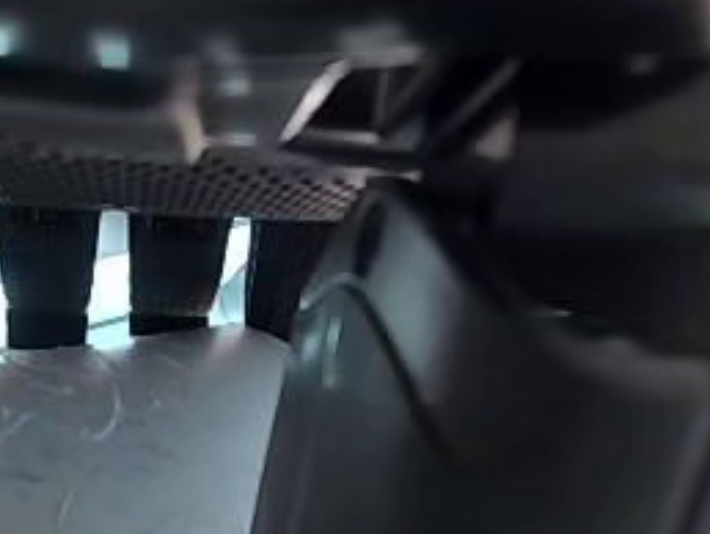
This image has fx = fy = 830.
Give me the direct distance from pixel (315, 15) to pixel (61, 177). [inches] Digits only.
1.6

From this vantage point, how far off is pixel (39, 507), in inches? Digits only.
3.5

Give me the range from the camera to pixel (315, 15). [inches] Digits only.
2.2

